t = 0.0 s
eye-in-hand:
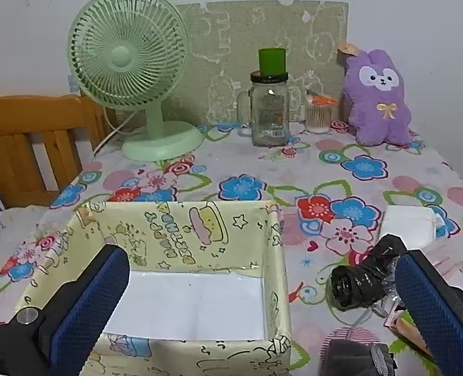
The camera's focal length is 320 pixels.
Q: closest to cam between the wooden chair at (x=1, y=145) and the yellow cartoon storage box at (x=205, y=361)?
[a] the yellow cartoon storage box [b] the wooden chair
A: a
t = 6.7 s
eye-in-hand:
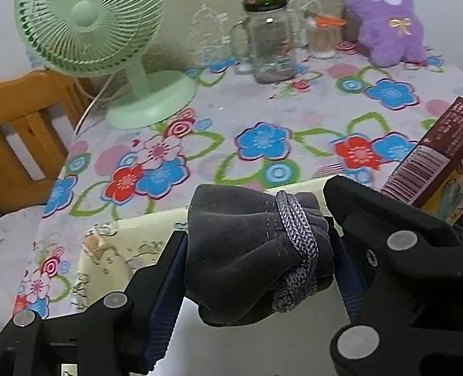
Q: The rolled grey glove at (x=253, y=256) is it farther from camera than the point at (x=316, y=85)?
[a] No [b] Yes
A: a
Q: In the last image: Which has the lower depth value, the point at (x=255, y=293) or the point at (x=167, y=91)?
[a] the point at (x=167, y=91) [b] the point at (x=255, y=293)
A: b
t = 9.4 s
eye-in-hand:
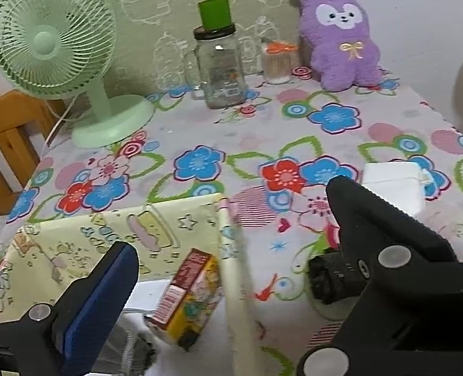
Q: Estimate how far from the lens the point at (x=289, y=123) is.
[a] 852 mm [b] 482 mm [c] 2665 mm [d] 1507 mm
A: b
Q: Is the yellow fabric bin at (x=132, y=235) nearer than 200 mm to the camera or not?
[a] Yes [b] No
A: b
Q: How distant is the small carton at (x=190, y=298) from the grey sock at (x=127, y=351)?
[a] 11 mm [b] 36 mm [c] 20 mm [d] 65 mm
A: d
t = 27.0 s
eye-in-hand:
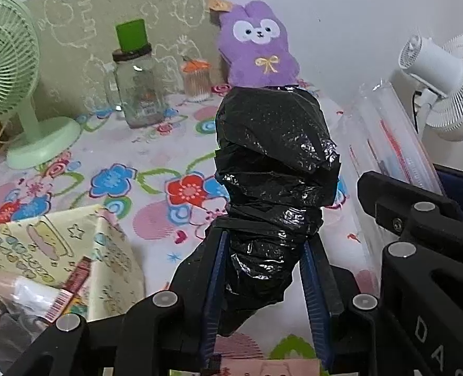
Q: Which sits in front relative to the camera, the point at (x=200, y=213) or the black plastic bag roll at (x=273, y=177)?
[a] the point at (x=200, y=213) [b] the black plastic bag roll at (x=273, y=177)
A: b
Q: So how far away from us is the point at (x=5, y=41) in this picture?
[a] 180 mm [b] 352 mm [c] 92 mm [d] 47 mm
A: b
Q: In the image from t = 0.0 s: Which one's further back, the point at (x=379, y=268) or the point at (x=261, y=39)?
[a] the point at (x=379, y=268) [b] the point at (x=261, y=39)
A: b
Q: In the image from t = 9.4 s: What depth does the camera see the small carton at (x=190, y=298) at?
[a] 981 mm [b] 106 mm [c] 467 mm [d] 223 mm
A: d
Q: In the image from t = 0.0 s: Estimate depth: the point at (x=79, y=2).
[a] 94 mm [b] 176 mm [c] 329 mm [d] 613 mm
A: d
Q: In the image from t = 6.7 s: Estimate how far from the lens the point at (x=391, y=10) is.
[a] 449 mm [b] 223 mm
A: a
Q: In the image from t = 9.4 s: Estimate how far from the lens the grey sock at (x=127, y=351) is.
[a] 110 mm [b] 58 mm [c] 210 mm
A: c
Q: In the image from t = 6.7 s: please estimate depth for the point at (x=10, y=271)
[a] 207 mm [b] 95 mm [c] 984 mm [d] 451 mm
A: d
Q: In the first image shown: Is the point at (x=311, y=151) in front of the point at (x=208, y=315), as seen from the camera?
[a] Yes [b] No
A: b
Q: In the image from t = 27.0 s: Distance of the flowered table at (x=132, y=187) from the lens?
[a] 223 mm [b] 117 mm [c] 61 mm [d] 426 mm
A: d
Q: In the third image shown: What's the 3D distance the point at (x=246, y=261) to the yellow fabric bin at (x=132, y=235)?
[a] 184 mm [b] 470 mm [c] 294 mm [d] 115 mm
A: d
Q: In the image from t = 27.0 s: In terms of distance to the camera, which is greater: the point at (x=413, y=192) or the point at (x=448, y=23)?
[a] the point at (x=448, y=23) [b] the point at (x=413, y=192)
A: a
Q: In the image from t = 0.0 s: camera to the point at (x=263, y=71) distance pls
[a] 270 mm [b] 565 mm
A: b
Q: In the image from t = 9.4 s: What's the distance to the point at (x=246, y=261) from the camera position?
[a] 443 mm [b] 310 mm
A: b
